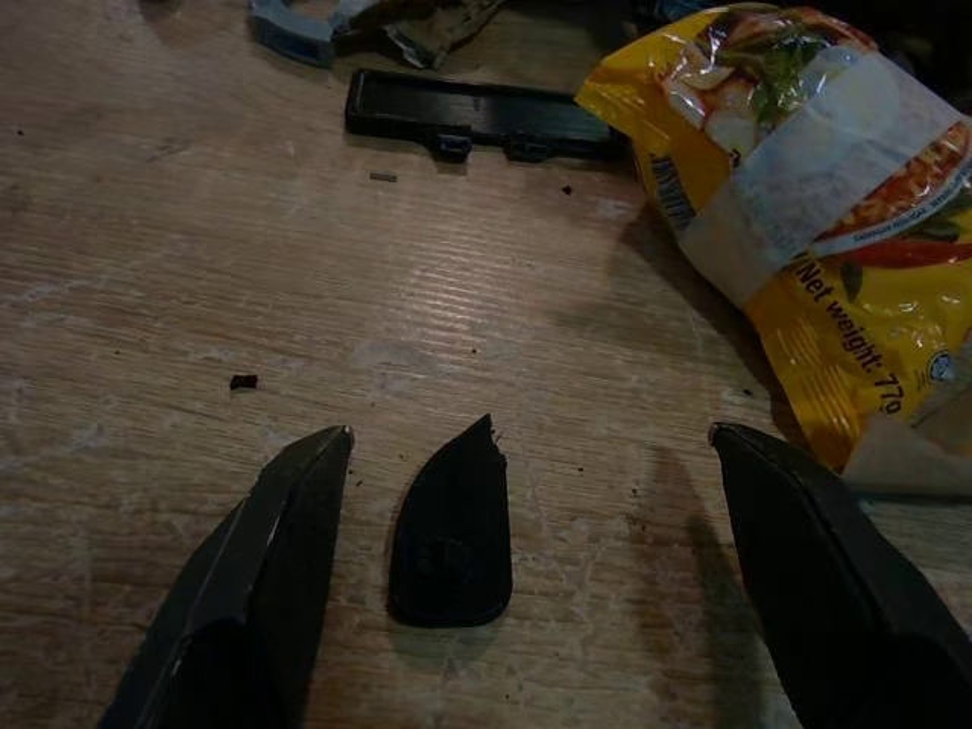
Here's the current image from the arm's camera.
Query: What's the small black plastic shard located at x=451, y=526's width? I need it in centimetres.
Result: 2 cm
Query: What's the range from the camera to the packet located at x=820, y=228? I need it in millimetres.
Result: 127 mm
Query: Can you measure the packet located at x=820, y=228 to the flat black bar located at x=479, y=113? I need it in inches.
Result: 4 in
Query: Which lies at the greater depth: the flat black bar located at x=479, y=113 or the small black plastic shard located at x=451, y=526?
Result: The flat black bar
